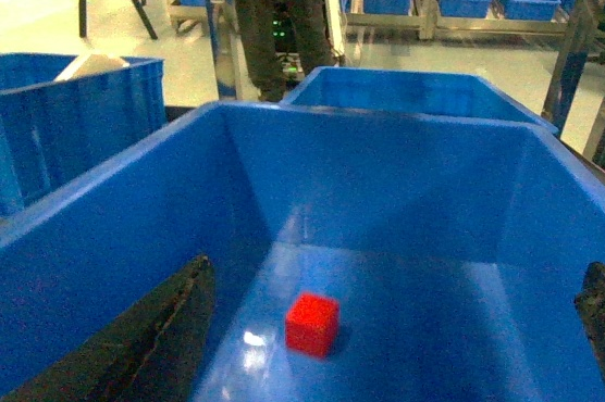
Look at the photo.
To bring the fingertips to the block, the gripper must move 50 mm to the left, 223 mm down and 176 mm forward.
